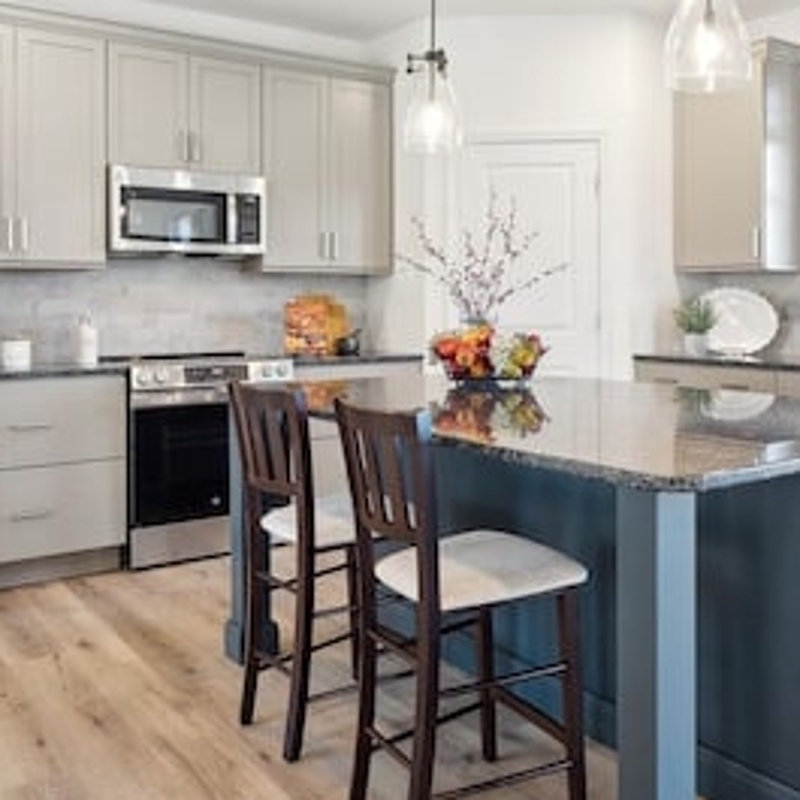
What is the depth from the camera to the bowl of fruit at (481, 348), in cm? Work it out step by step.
Edges: (430, 352), (546, 352)
True span across the view ≈ 36.7 cm
Span in pixels = 546 - 430 = 116 px
Focal length ≈ 1020 px
Depth = focal length × true span / span in pixels = 1020 × 36.7 / 116 = 322.7 cm
